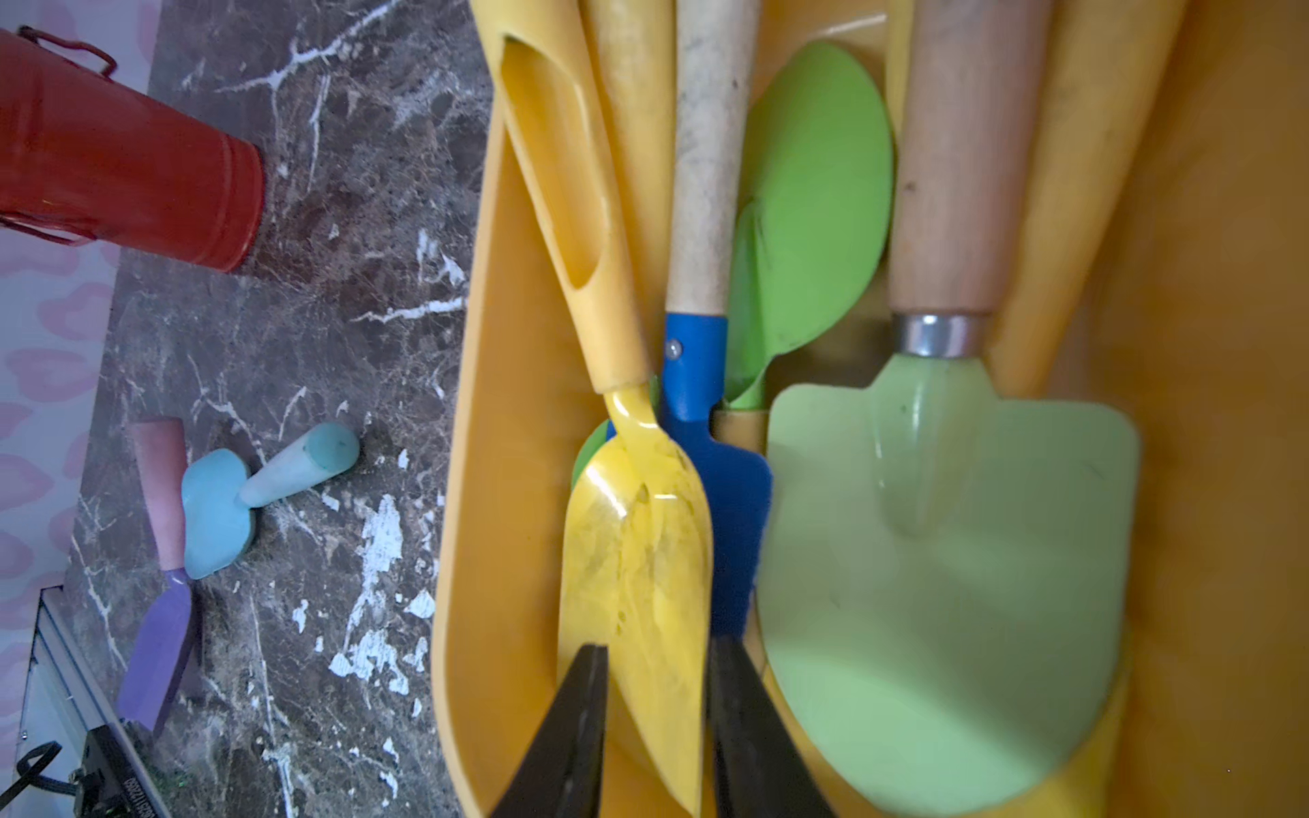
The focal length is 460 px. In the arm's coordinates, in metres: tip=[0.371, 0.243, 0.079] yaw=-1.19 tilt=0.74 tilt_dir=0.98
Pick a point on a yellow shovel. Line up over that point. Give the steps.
Yellow shovel: pixel (638, 539)
Going straight down, the gripper lands at: (693, 636)
Gap right in the picture: about -0.021 m
Gap up in the picture: about 0.020 m
Picture right, in the arm's axes = (cos(yaw), sin(yaw)) = (cos(-1.19), sin(-1.19)) = (0.372, -0.928)
Picture up, in the arm's axes = (-sin(yaw), cos(yaw)) = (0.928, 0.372)
Move = gap right * picture right + gap up * picture up = -0.021 * (0.372, -0.928) + 0.020 * (0.928, 0.372) = (0.011, 0.027) m
Goal = tip + move = (0.371, 0.243) + (0.011, 0.027) = (0.382, 0.270) m
Distance to move = sqrt(0.011^2 + 0.027^2) = 0.029 m
Lined up already (within 0.02 m)? 0.029 >= 0.02, so no
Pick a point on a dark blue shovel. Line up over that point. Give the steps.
Dark blue shovel: pixel (737, 482)
Going straight down, the gripper lands at: (693, 636)
Gap right in the picture: about 0.012 m
Gap up in the picture: about 0.035 m
Picture right, in the arm's axes = (cos(yaw), sin(yaw)) = (cos(-1.19), sin(-1.19)) = (0.372, -0.928)
Picture up, in the arm's axes = (-sin(yaw), cos(yaw)) = (0.928, 0.372)
Move = gap right * picture right + gap up * picture up = 0.012 * (0.372, -0.928) + 0.035 * (0.928, 0.372) = (0.037, 0.002) m
Goal = tip + move = (0.371, 0.243) + (0.037, 0.002) = (0.408, 0.245) m
Distance to move = sqrt(0.037^2 + 0.002^2) = 0.037 m
Lined up already (within 0.02 m)? 0.037 >= 0.02, so no
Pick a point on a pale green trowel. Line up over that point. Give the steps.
Pale green trowel: pixel (942, 587)
Going straight down, the gripper lands at: (693, 636)
Gap right in the picture: about 0.055 m
Gap up in the picture: about 0.014 m
Picture right, in the arm's axes = (cos(yaw), sin(yaw)) = (cos(-1.19), sin(-1.19)) = (0.372, -0.928)
Picture up, in the arm's axes = (-sin(yaw), cos(yaw)) = (0.928, 0.372)
Move = gap right * picture right + gap up * picture up = 0.055 * (0.372, -0.928) + 0.014 * (0.928, 0.372) = (0.033, -0.046) m
Goal = tip + move = (0.371, 0.243) + (0.033, -0.046) = (0.404, 0.197) m
Distance to move = sqrt(0.033^2 + (-0.046)^2) = 0.057 m
Lined up already (within 0.02 m)? 0.057 >= 0.02, so no
